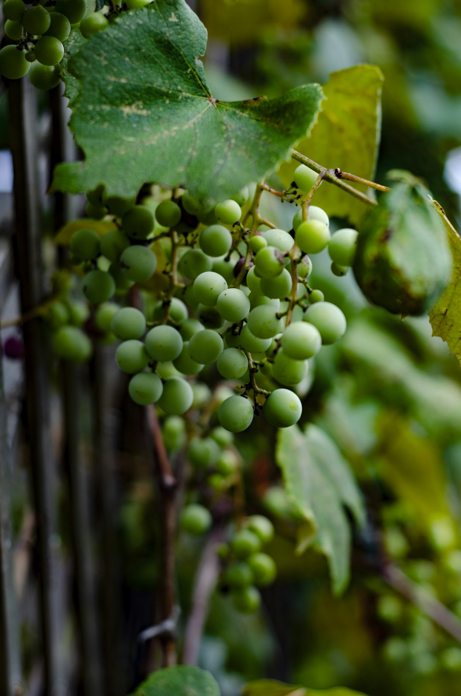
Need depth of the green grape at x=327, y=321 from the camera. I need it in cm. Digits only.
27.9
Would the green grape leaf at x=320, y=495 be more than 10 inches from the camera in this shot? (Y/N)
Y
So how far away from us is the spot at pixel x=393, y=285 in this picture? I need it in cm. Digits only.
24.8
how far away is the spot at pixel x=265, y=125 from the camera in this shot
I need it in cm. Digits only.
27.2
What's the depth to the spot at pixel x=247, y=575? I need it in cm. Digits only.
42.9
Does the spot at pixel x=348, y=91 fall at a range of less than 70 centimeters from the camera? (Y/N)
Y
